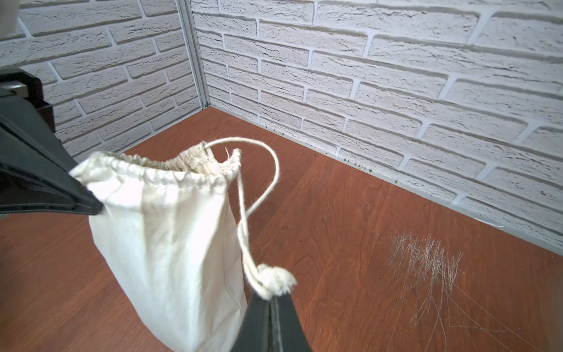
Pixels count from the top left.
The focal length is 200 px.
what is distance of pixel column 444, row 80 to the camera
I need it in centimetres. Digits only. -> 39.4
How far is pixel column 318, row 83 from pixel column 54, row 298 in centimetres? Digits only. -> 70.6
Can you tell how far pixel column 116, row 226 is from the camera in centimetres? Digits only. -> 13.8
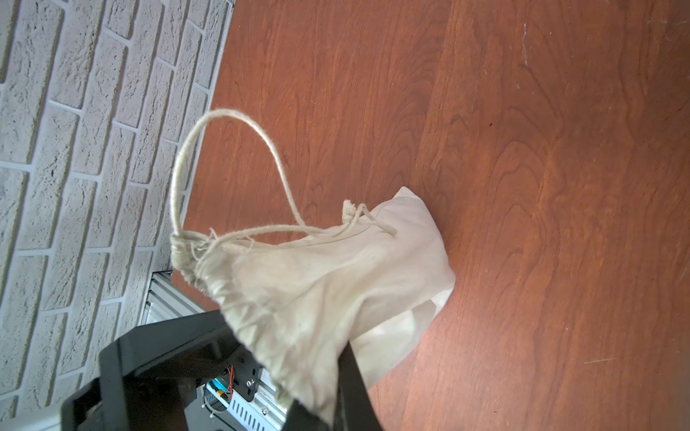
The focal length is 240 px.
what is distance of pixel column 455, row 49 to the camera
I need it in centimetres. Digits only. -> 34.8
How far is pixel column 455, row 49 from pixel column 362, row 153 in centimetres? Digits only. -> 18.8
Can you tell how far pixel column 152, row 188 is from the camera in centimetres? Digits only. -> 59.4
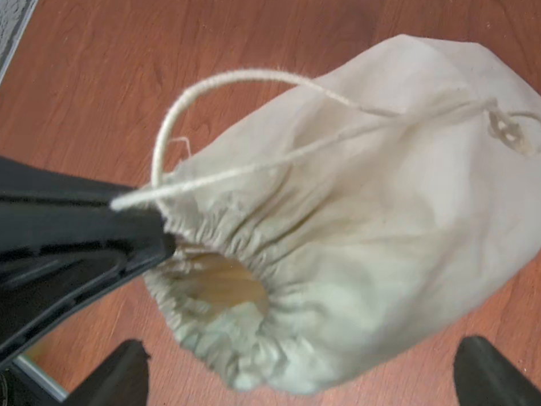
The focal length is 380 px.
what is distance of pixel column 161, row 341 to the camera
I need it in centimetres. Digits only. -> 42.4
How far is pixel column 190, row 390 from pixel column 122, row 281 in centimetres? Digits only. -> 31.7
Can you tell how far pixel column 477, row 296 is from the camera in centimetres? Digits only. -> 12.9
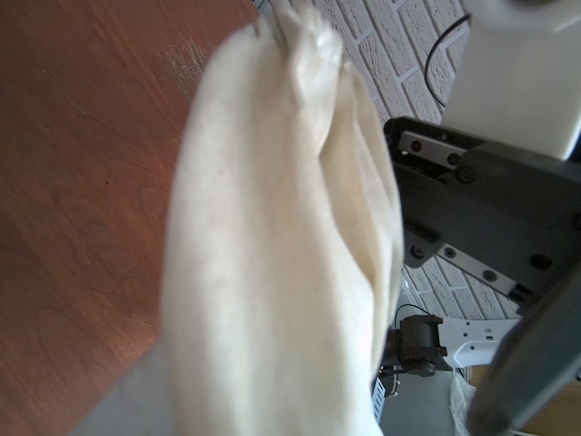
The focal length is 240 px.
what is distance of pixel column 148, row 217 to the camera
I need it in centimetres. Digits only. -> 28.3
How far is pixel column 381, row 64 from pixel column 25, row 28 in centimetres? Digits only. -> 58.3
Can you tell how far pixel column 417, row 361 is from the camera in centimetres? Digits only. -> 40.7
